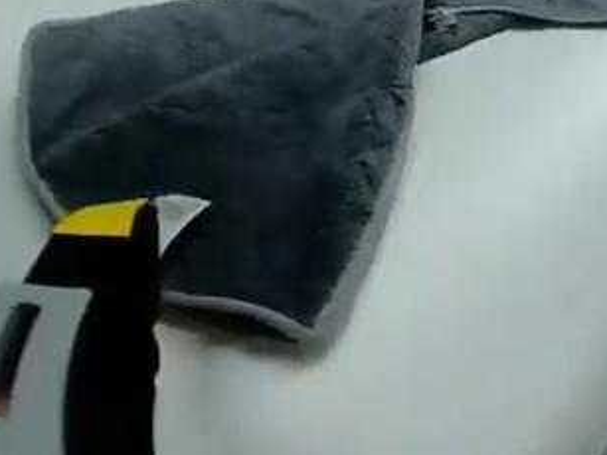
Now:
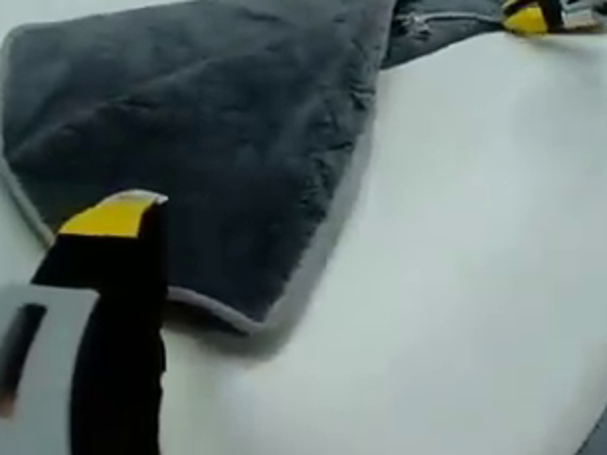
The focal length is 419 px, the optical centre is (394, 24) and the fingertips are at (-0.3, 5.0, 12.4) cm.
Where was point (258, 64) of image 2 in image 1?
[294, 63]
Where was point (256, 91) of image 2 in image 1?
[293, 92]
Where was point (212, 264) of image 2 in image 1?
[255, 269]
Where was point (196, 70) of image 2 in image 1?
[232, 69]
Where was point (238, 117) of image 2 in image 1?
[276, 119]
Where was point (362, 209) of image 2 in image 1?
[403, 211]
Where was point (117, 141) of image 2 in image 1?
[151, 144]
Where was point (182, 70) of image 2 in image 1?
[217, 69]
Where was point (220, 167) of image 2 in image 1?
[261, 170]
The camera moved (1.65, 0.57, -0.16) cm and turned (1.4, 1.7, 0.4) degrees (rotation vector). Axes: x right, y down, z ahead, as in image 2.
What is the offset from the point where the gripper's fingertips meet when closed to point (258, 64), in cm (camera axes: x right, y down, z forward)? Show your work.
Match in image 1: (294, 63)
Lens distortion: too large to triangulate
Estimated depth ≈ 28.4 cm
Right of the camera ≈ -9.7 cm
Down from the camera ≈ 2.8 cm
From the fingertips = (right, down, depth) − fingertips = (-9.7, 2.8, 28.4) − (-0.3, 5.0, 12.4) = (-9.4, -2.2, 16.0) cm
Between the fingers? no
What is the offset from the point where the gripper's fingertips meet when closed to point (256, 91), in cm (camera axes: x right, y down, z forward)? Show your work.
Match in image 1: (293, 92)
Lens distortion: too large to triangulate
Estimated depth ≈ 25.8 cm
Right of the camera ≈ -9.0 cm
Down from the camera ≈ 4.4 cm
From the fingertips = (right, down, depth) − fingertips = (-9.0, 4.4, 25.8) − (-0.3, 5.0, 12.4) = (-8.7, -0.6, 13.4) cm
Between the fingers? no
